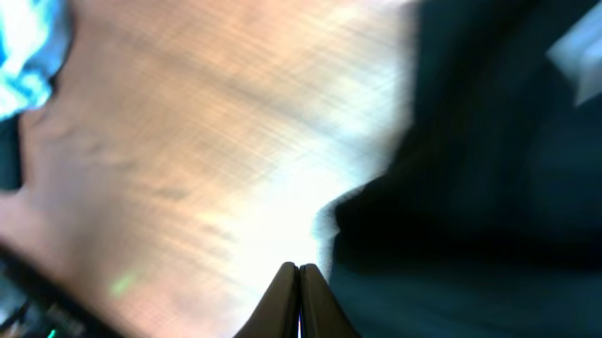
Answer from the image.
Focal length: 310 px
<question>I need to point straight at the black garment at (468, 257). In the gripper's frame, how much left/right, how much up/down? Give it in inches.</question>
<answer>Right: 3.4 inches / down: 1.3 inches.</answer>
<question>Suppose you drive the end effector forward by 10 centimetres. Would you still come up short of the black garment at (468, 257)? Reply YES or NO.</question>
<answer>NO.</answer>
